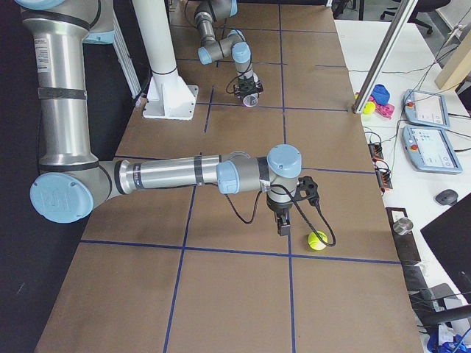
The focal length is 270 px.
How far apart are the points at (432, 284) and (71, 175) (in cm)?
126.3
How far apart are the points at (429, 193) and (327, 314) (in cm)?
81.2
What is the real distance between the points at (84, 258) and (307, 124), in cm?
115.4
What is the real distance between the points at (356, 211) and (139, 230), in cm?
87.4
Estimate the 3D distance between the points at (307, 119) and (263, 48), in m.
0.682
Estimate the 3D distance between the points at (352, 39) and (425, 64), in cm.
53.0
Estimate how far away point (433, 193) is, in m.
1.270
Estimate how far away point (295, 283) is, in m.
0.950
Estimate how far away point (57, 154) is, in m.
0.568
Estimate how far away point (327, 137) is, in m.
1.345
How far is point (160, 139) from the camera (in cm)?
133.3
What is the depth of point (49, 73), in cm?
53.9
